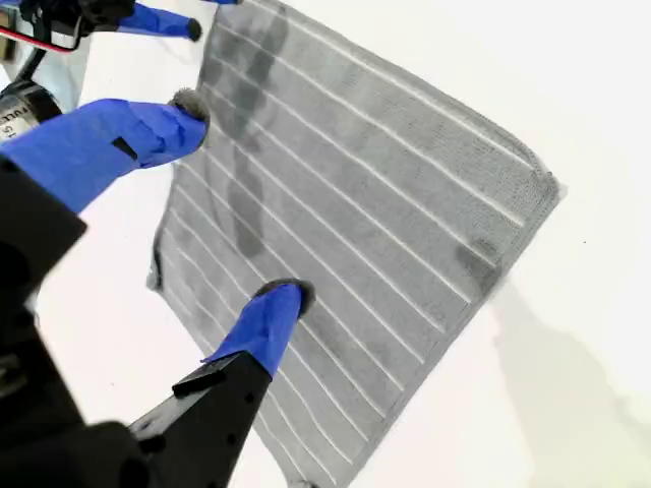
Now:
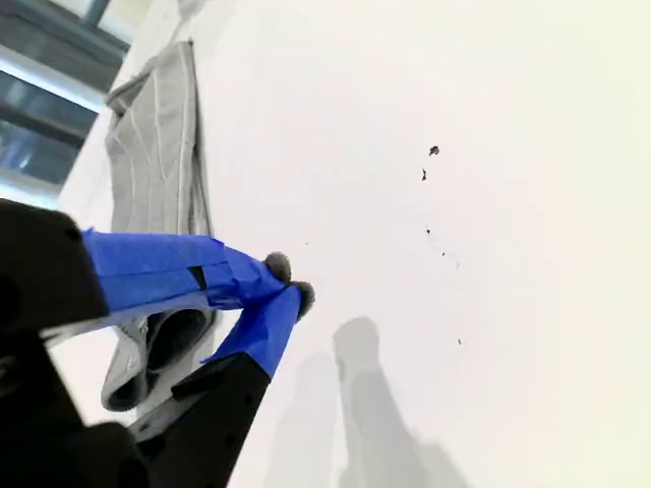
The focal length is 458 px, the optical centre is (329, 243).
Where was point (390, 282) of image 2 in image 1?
out of view
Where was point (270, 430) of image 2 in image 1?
[608, 408]
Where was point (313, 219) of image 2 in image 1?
[588, 221]
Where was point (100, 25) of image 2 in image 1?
out of view
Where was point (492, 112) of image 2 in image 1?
out of view
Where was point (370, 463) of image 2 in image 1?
out of view
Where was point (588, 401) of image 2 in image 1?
out of view
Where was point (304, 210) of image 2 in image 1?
[568, 213]
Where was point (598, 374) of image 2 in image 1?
out of view
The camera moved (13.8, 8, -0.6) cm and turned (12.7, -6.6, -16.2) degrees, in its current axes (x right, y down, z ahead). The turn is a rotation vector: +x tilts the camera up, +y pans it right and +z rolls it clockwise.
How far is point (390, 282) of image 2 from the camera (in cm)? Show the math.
Same point in image 1: out of view, so can't triangulate
Estimated depth ≈ 15.0 cm
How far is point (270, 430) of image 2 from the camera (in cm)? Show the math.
Same point in image 1: (608, 408)
Lens distortion: small
With the camera's turn undone = (608, 408) rotated by (-12.7, 6.6, 16.2) degrees = (645, 656)
Disparity in x = 645 - 270 = 375 px
Pixels from centre = 645 - 329 = 316 px
Depth = (focal length × move right - pixels from centre × move ahead) / disparity = (458 × 13.8 - 316 × (-0.6)) / 375 = (6320.4 - (-189.6)) / 375 = 6510 / 375 = 17.4 cm
